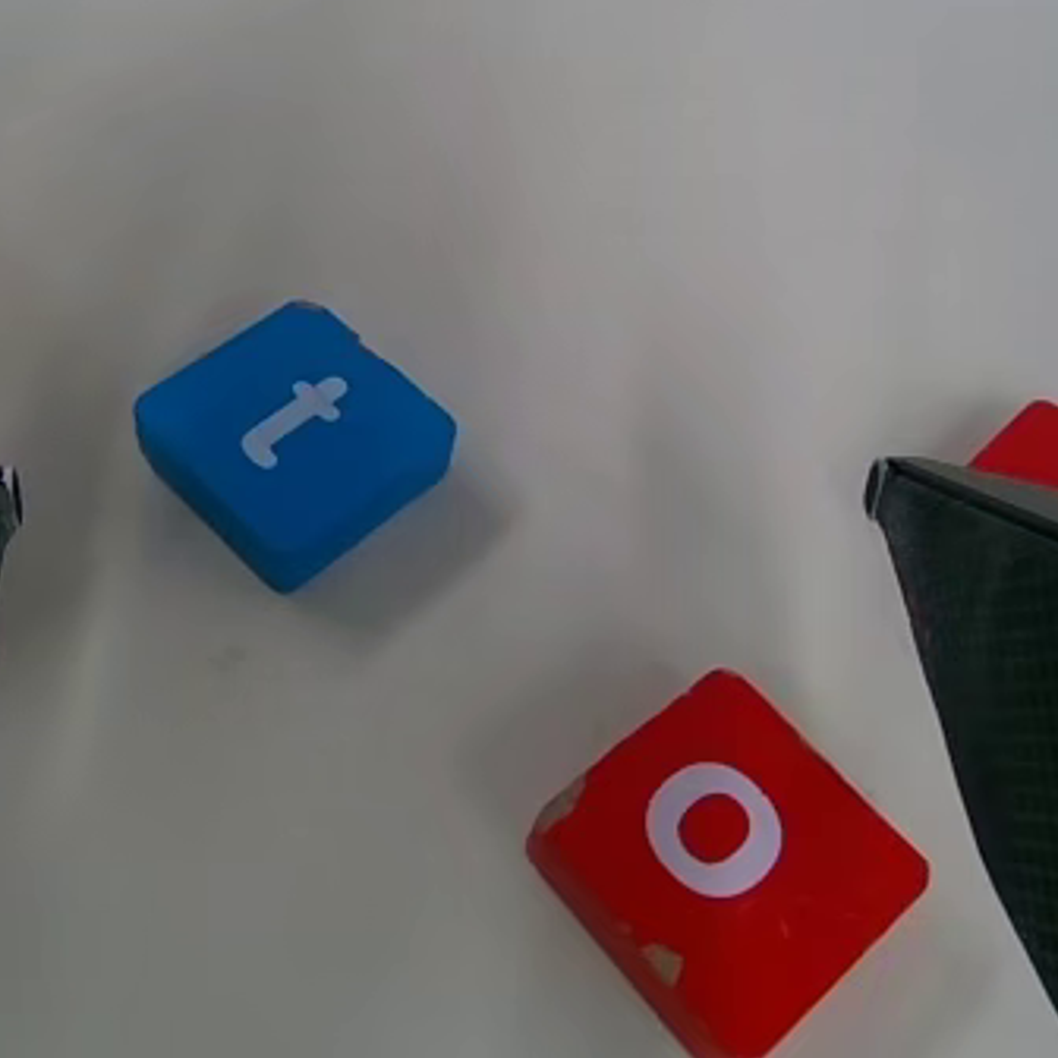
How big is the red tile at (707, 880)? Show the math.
True size ≈ 3.1 cm
Edge pixels: (622, 966), (824, 763)
Size in pixels = √((824 − 622)² + (966 − 763)²) = 286 px
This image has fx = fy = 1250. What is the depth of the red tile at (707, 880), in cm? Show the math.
Distance = focal length × true size / size in pixels = 1250 × 3.1 / 286 = 13.5 cm
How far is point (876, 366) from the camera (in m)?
0.18
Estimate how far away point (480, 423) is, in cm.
17.5
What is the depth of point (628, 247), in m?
0.20
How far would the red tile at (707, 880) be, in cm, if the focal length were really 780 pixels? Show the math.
Distance = focal length × true size / size in pixels = 780 × 3.1 / 286 = 8.5 cm
